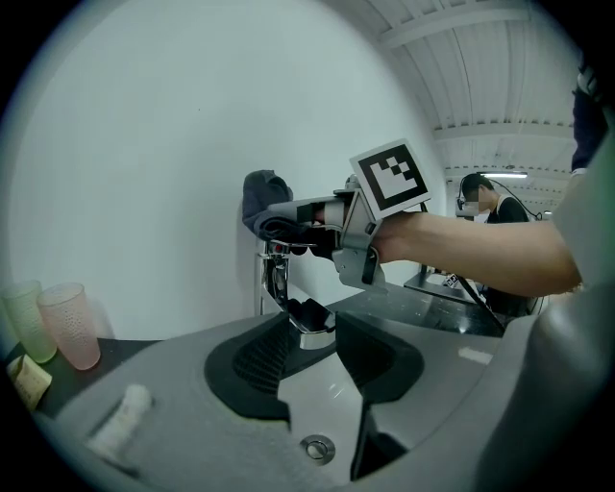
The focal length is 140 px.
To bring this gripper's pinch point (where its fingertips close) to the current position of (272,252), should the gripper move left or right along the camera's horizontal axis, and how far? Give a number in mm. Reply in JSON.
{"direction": "left", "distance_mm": 53}

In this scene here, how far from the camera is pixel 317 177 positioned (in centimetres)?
30.9

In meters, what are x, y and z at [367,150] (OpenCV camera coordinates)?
(0.201, -0.318, 0.422)

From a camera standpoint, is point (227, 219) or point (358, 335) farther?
point (227, 219)

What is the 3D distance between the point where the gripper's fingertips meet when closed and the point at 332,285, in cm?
26.7

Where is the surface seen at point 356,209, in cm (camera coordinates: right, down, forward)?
(4.5, -3.1, 12.8)

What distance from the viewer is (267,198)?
0.614ft

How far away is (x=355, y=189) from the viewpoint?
0.125m

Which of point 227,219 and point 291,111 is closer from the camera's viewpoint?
point 227,219

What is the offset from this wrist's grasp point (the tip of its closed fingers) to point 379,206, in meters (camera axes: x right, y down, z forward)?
(0.053, -0.086, 0.007)

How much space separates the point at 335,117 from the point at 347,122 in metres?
0.052

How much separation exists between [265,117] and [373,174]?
0.821 ft

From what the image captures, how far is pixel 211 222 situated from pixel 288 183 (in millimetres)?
156

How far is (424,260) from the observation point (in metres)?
0.133

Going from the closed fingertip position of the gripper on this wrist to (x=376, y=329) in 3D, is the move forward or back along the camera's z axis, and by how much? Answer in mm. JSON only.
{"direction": "back", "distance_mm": 49}

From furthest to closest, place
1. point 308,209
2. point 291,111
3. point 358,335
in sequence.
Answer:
1. point 291,111
2. point 308,209
3. point 358,335

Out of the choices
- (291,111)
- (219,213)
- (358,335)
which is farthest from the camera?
(291,111)

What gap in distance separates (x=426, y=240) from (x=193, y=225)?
0.964 feet

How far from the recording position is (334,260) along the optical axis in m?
0.167

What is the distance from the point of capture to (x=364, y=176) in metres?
0.118

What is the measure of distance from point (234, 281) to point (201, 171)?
183mm

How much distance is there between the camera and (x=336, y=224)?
0.152 metres

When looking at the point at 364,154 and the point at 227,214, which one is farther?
the point at 227,214

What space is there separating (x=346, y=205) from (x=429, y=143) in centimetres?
221.9

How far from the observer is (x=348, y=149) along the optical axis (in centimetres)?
36.4

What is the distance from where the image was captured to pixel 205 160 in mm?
176

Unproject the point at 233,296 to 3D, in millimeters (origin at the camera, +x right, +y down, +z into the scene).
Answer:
(-128, 91, 227)
